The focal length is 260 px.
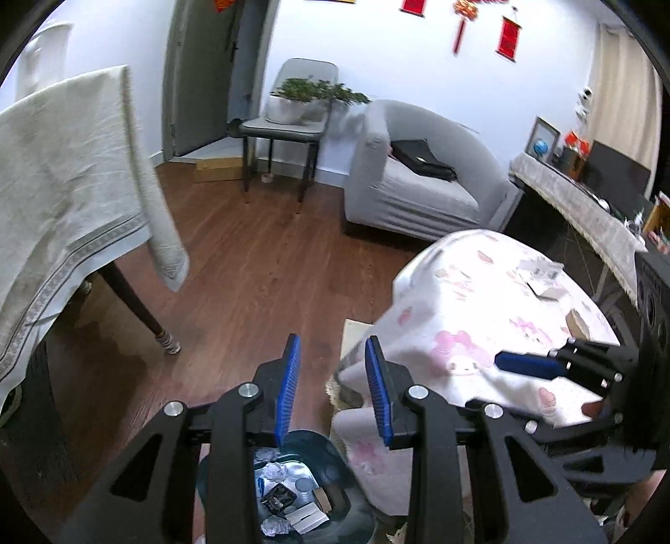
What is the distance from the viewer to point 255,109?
1372mm

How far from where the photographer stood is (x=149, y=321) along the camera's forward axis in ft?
1.73

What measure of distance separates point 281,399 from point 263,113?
1.54 meters

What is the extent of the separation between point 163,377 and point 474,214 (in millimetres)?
1344

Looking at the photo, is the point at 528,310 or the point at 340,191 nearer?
the point at 528,310

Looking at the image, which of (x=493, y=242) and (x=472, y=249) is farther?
(x=493, y=242)

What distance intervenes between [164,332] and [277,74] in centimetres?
148.2

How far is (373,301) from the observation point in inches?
37.64

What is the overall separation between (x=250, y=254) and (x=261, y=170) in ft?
2.90

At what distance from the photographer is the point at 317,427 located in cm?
59.0

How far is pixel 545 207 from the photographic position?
1.18 meters

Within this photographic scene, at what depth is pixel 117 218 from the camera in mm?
269

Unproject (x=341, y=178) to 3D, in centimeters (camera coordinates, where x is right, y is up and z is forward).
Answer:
(5.7, 65.4, 161.0)

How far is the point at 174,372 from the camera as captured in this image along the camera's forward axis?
599mm

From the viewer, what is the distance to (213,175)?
143.6 cm

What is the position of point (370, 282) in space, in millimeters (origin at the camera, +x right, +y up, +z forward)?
(152, -20, 1026)

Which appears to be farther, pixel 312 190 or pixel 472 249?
pixel 312 190
